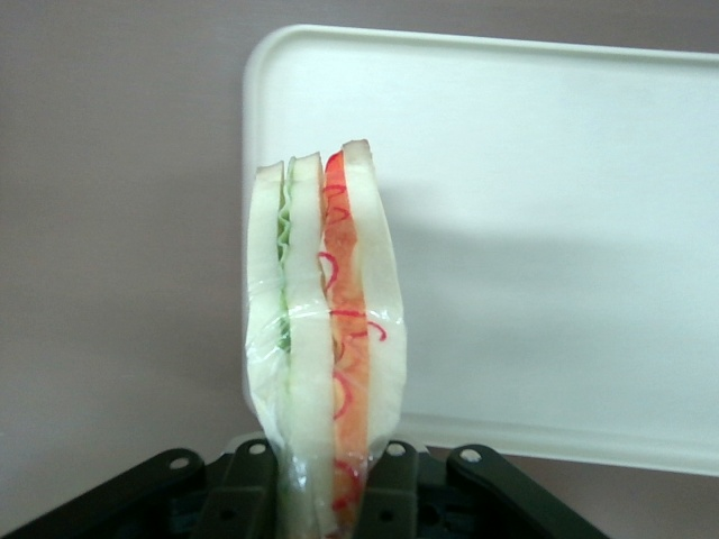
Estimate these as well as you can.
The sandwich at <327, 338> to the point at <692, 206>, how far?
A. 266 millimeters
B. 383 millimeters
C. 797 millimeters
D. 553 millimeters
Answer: A
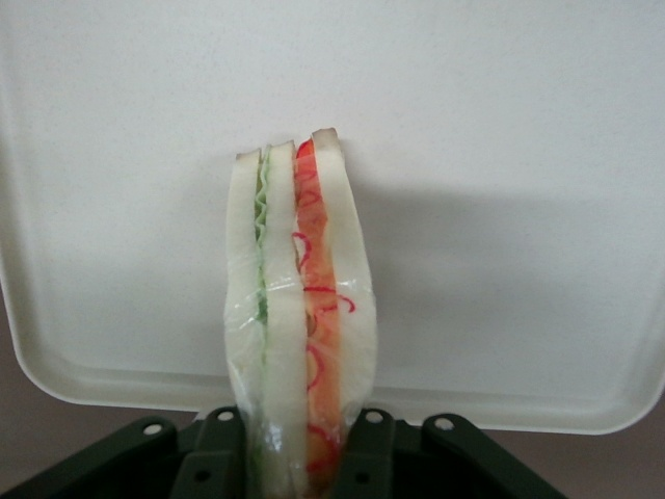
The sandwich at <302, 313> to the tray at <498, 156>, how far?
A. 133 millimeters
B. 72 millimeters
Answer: A
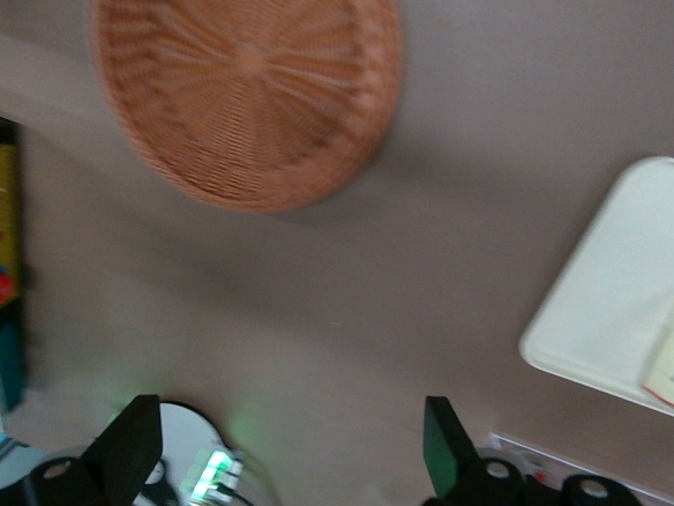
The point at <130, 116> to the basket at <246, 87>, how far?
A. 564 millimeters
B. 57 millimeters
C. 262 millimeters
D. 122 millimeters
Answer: D
